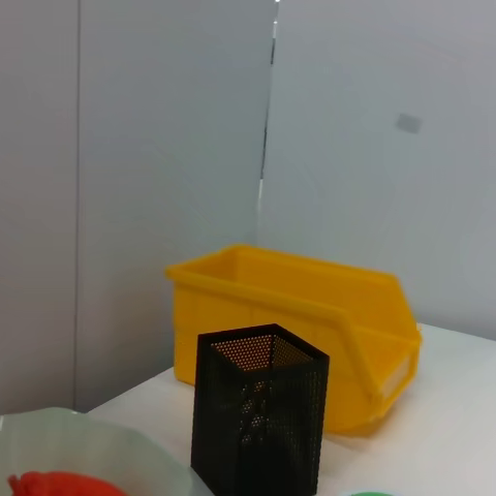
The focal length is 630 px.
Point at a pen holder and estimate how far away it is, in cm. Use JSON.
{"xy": [260, 377], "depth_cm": 41.5}
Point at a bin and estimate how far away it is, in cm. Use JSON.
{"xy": [371, 309], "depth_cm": 63.0}
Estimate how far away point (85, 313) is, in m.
0.61
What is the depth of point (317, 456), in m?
0.46
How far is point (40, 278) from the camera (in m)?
0.55
